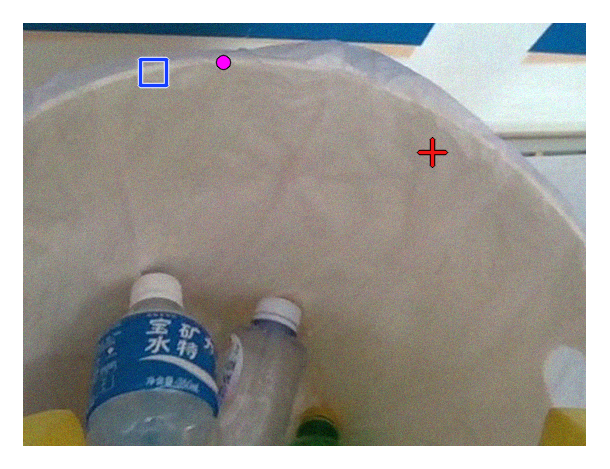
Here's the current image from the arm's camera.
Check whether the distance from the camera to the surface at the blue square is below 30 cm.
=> yes
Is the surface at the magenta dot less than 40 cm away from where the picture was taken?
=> yes
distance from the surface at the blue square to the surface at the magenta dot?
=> around 3 cm
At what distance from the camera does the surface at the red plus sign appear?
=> around 24 cm
